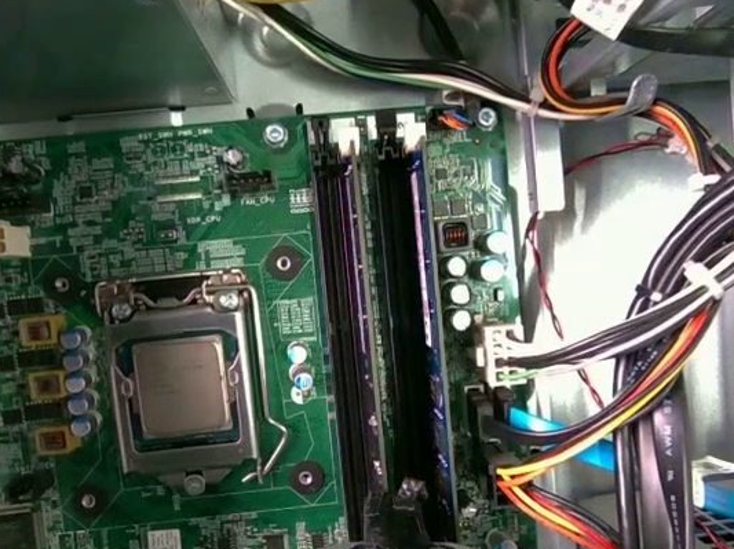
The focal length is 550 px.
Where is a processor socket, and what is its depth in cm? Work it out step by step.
Position in the image: (187, 384)
Edge pixels: (176, 339), (186, 436)
Span in pixels = sqrt((186 - 176)^2 + (436 - 339)^2) = 98 px
True span: about 3.3 cm
Depth = focal length * true span / span in pixels = 550 * 3.3 / 98 = 18.5 cm
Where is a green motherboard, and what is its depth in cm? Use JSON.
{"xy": [99, 212], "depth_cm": 18.3}
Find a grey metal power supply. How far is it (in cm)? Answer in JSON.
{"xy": [58, 35], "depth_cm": 13.0}
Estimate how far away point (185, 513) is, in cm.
18.8
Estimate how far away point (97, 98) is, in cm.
17.5
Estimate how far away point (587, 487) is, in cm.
20.9
